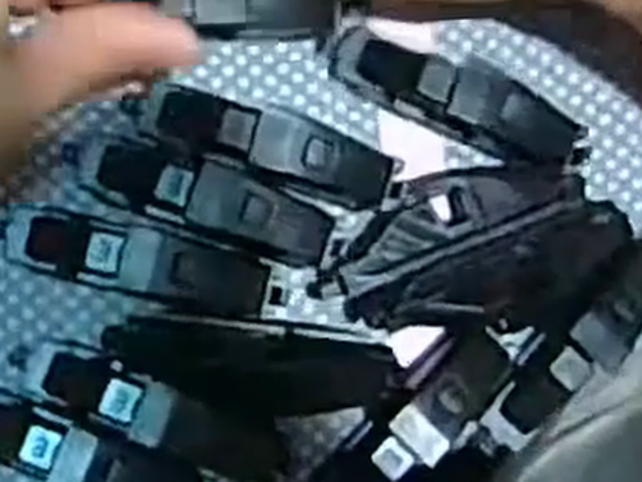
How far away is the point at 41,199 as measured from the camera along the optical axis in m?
0.338

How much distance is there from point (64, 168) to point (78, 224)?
0.054ft

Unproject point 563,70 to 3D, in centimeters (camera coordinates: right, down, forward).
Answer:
(7.2, -5.1, 36.2)

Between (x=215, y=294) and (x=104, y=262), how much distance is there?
1.29 inches

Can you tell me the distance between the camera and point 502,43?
1.180 ft

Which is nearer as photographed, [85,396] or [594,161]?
[85,396]

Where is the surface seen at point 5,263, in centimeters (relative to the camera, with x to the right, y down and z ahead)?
(-8.9, 0.6, 33.6)

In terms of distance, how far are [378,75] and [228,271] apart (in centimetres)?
7.0

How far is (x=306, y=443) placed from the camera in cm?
34.2

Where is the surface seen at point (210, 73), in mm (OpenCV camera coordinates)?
(-32, -48, 345)

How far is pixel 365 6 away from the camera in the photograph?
35.2 cm

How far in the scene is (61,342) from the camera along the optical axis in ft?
1.100

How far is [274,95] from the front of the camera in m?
0.348

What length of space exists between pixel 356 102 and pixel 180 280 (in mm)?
73

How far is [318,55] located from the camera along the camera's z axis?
1.148 ft

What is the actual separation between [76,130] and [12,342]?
0.063 metres

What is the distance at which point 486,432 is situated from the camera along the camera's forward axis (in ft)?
1.121

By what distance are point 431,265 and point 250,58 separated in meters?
0.080

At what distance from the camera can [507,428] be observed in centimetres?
34.0

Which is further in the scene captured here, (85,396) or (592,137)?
(592,137)
